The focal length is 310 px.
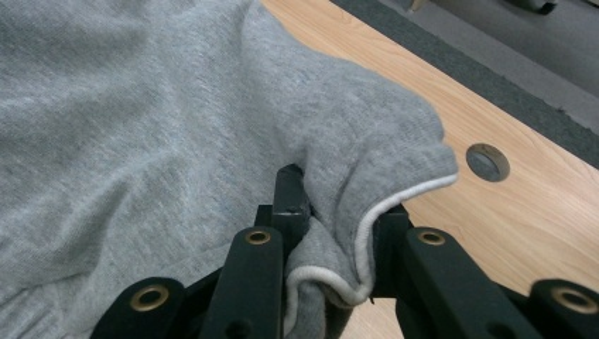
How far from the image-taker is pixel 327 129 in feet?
0.294

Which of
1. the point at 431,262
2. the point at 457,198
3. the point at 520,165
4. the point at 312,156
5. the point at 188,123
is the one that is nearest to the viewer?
the point at 431,262

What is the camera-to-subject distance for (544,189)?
0.328 metres

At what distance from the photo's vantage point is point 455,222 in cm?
30.2

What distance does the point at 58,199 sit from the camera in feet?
0.441

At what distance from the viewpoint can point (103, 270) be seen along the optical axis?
123 mm

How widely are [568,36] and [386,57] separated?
5.248 ft

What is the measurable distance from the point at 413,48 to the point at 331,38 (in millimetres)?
1058

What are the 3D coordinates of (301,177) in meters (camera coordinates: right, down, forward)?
(0.001, 0.003, 0.096)

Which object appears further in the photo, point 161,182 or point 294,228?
point 161,182

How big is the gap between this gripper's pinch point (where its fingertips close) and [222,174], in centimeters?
5.1

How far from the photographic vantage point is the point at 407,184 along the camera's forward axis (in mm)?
76

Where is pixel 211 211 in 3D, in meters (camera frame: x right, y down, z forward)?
(-0.037, 0.018, 0.131)

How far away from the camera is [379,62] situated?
0.400 m

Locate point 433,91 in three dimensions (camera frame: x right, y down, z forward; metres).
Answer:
(0.168, -0.098, 0.383)

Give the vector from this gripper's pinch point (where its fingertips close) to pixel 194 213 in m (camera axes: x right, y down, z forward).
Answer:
(-0.053, 0.013, 0.018)

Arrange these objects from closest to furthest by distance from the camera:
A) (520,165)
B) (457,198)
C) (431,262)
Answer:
(431,262) → (457,198) → (520,165)

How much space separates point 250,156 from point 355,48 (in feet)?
1.069

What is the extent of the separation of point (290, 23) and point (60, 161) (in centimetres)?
35.7

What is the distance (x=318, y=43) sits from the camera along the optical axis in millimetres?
407

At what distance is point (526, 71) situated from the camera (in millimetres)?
1291

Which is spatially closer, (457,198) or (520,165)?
(457,198)

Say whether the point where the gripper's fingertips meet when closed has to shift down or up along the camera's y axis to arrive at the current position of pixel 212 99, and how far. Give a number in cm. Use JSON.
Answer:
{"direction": "up", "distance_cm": 4.1}

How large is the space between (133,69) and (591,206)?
17.30 inches

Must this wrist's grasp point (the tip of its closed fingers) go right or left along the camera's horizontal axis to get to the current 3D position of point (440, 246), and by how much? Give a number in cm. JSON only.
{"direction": "right", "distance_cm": 2.2}

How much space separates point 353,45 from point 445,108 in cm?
14.4

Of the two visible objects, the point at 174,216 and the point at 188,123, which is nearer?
the point at 174,216
